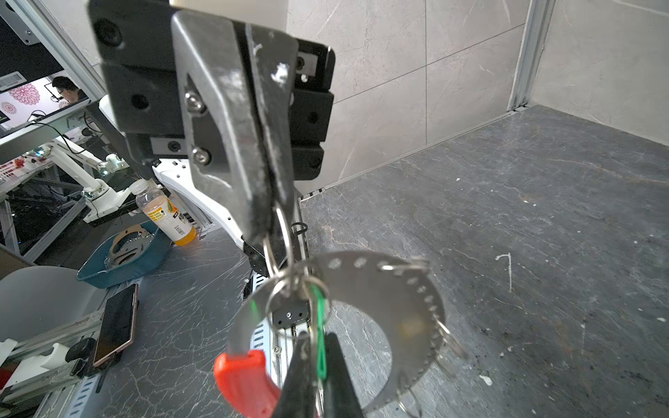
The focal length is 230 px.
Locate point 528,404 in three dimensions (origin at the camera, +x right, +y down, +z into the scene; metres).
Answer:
(0.241, 0.209, 0.269)

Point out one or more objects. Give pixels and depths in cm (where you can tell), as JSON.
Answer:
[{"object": "green tag", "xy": [321, 326], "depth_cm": 8.4}, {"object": "keyring", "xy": [391, 286]}, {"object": "small wire ring", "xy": [283, 226]}]

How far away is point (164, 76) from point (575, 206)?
23.80 inches

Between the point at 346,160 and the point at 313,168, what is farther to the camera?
the point at 346,160

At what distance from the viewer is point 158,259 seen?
641 mm

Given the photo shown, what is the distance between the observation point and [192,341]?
18.07 inches

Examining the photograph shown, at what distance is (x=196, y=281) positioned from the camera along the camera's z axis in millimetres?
570

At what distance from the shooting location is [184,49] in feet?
0.26

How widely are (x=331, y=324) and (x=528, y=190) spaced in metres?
0.46

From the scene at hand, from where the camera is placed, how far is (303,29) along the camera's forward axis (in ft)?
1.72

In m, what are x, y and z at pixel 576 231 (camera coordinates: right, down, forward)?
(0.421, 0.034, 0.383)

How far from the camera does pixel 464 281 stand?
38.2cm

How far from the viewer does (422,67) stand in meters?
0.62

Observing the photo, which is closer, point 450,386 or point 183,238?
point 450,386

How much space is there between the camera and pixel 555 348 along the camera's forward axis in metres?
0.29

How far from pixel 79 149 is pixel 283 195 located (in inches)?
51.36

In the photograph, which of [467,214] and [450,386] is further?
[467,214]

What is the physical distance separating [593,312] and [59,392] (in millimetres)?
926
